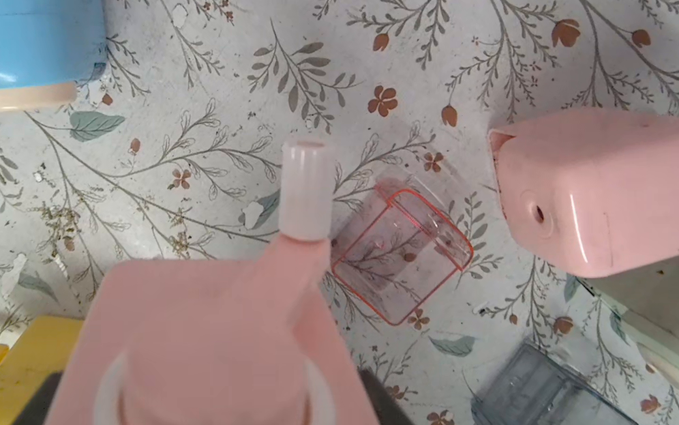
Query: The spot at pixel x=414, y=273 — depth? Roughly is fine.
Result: 0.31 meters
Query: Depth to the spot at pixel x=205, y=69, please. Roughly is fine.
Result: 0.24 meters
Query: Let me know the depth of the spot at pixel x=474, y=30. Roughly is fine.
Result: 0.27 meters
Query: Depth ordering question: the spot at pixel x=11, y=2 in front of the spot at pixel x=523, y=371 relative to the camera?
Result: yes
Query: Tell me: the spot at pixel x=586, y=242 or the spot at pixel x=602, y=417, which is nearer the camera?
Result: the spot at pixel x=586, y=242
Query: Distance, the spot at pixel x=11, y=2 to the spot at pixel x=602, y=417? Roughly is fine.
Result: 0.40 meters
